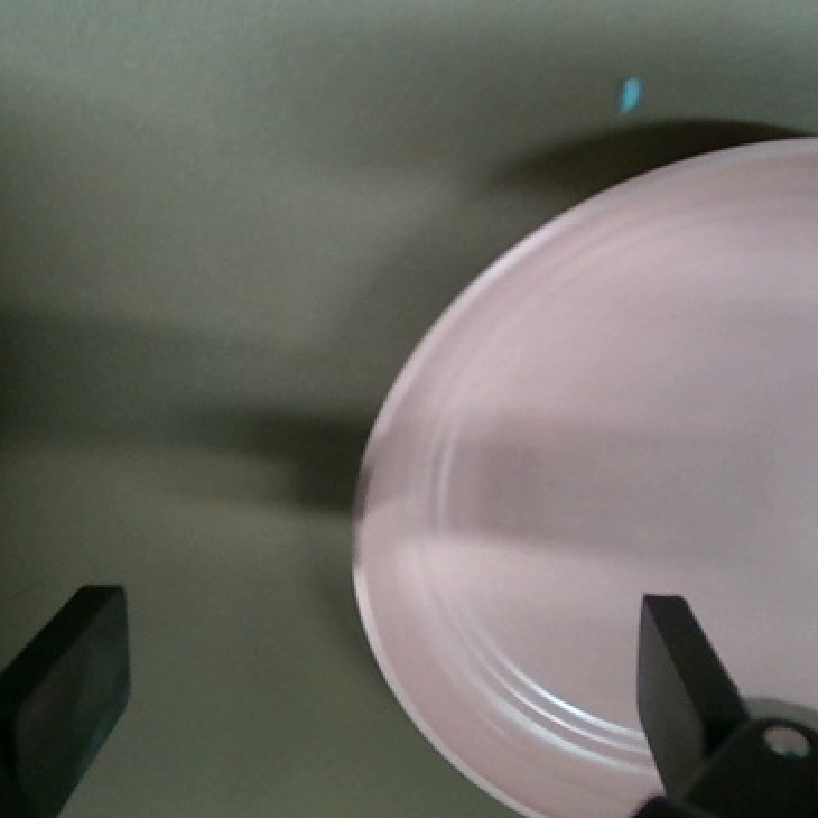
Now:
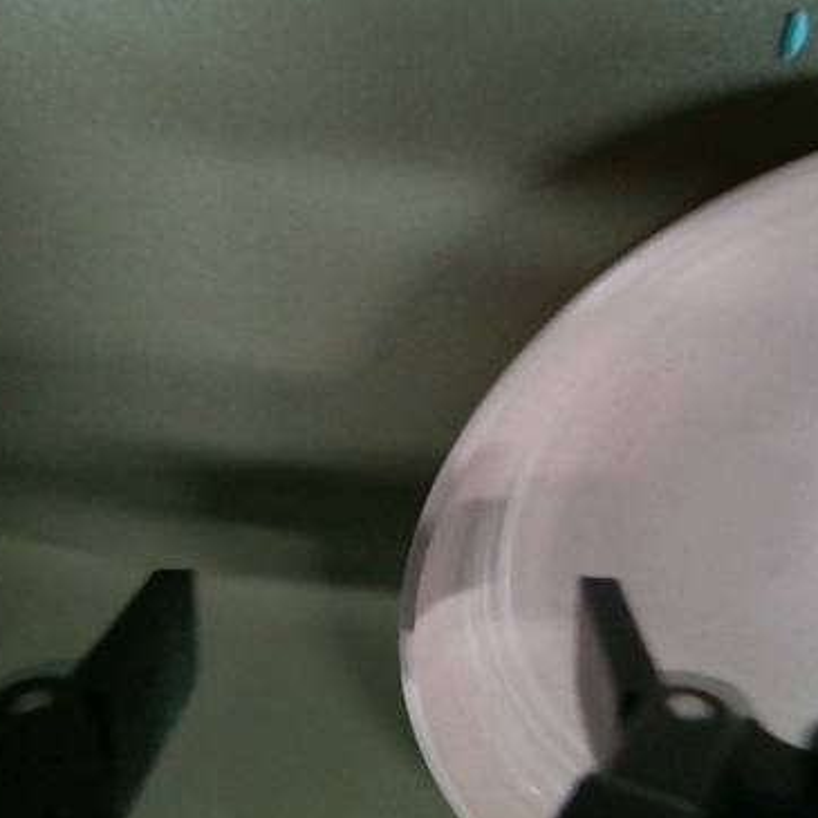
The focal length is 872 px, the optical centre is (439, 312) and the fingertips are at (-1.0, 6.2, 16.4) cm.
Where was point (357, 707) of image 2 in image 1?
[327, 614]
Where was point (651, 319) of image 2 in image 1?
[535, 302]
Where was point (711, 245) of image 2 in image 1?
[574, 246]
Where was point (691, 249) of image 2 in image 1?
[558, 248]
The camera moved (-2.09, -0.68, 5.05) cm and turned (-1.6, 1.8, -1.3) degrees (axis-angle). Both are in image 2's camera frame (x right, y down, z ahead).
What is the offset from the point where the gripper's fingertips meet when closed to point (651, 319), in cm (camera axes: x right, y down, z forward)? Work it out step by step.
Same point in image 1: (535, 302)
Lens distortion: small
Without the rotation = (535, 302) rotated by (1.6, -1.8, 1.3) degrees = (508, 280)
Shift in x = 508 - 651 = -143 px
Pixels from centre = 508 - 439 = 69 px
Depth = (focal length * move right - pixels from centre * move ahead) / shift = (872 * (-2.09) - 69 * 5.05) / (-143) = (-1822.48 - 348.45) / (-143) = -2170.93 / (-143) = 15.2 cm
Right of the camera = (x - centre x) * depth / focal length = (651 - 439) * 15.2 / 872 = 3.7 cm
Down from the camera = (y - centre y) * depth / focal length = (319 - 312) * 15.2 / 872 = 0.1 cm
Offset = (right, down, depth) - fingertips = (3.7, 0.1, 15.2) - (-1.0, 6.2, 16.4) = (4.7, -6.1, -1.2) cm
Between the fingers? no
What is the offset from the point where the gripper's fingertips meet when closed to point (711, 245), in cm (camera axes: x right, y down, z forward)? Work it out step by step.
Same point in image 1: (574, 246)
Lens distortion: small
Without the rotation = (574, 246) rotated by (1.6, -1.8, 1.3) degrees = (548, 225)
Shift in x = 548 - 711 = -163 px
Pixels from centre = 548 - 439 = 109 px
Depth = (focal length * move right - pixels from centre * move ahead) / shift = (872 * (-2.09) - 109 * 5.05) / (-163) = (-1822.48 - 550.45) / (-163) = -2372.93 / (-163) = 14.6 cm
Right of the camera = (x - centre x) * depth / focal length = (711 - 439) * 14.6 / 872 = 4.6 cm
Down from the camera = (y - centre y) * depth / focal length = (245 - 312) * 14.6 / 872 = -1.1 cm
Offset = (right, down, depth) - fingertips = (4.6, -1.1, 14.6) - (-1.0, 6.2, 16.4) = (5.6, -7.3, -1.8) cm
Between the fingers? no
